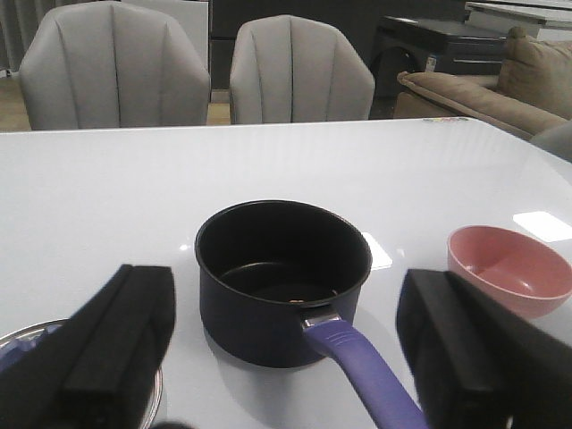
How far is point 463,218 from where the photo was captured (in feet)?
2.230

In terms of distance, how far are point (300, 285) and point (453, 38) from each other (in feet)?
5.758

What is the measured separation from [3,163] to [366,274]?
60.1 centimetres

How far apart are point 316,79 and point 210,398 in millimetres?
1175

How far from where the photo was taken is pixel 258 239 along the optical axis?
506 millimetres

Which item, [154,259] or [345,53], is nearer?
[154,259]

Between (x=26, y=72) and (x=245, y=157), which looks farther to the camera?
(x=26, y=72)

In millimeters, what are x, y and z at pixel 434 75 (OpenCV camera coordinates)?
(603, -485, 1794)

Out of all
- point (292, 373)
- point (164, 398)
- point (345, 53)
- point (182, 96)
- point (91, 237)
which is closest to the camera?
point (164, 398)

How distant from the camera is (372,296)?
19.54 inches

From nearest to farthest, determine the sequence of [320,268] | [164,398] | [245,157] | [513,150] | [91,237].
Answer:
[164,398]
[320,268]
[91,237]
[245,157]
[513,150]

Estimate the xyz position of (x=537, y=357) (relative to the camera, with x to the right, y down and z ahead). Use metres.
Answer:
(0.041, 0.026, 0.072)

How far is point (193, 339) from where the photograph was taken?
420mm

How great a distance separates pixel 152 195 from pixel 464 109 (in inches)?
52.95

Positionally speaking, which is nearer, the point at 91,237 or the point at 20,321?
the point at 20,321

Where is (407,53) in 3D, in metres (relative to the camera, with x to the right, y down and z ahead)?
(0.582, -0.684, 2.131)

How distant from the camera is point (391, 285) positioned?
1.698 feet

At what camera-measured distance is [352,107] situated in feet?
4.589

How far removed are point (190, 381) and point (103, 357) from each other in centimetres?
33.4

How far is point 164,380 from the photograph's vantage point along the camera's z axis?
1.240 feet

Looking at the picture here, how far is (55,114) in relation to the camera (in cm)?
114.3

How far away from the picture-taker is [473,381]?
76 millimetres

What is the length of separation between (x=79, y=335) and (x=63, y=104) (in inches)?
48.70
